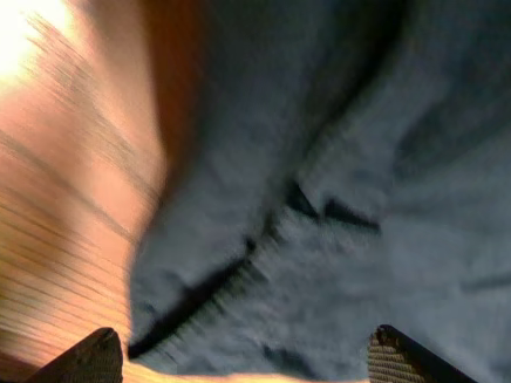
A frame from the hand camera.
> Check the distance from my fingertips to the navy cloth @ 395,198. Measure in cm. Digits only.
7.8
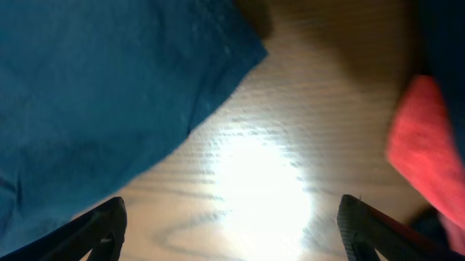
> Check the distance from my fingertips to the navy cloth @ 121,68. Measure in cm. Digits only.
14.2
